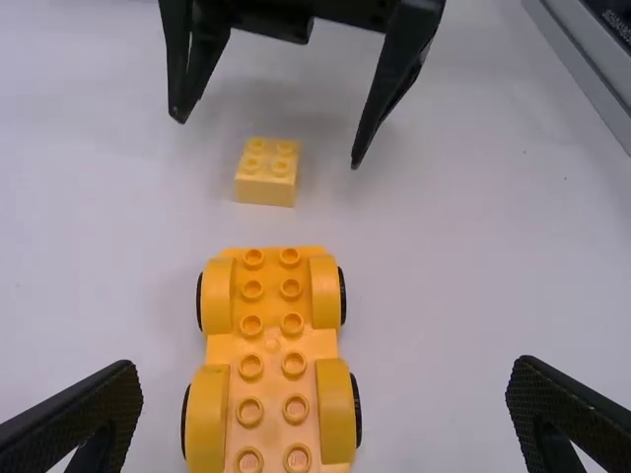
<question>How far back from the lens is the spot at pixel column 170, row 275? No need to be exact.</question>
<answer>7 in or so.</answer>
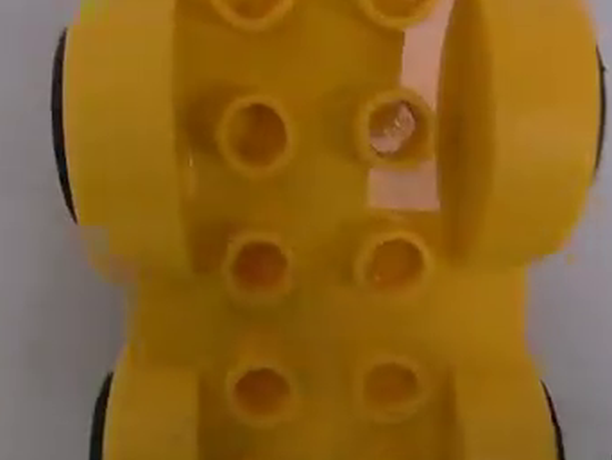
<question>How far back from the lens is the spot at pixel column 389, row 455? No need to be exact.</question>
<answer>3 in or so.</answer>
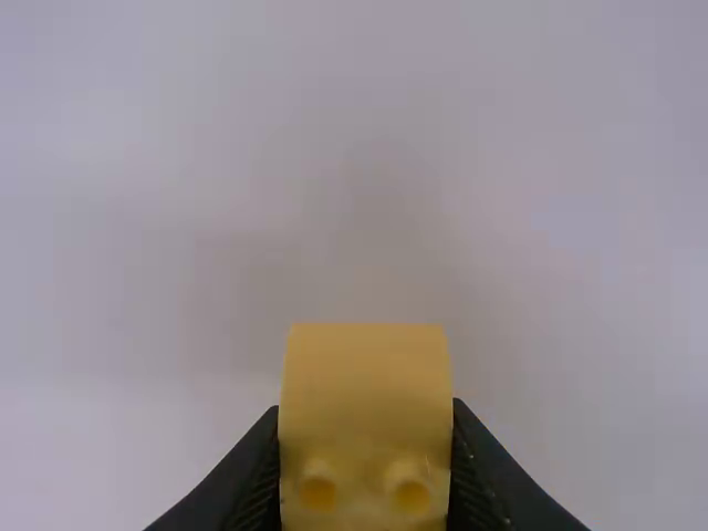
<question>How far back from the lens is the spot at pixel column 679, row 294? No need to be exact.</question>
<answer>5 in or so.</answer>
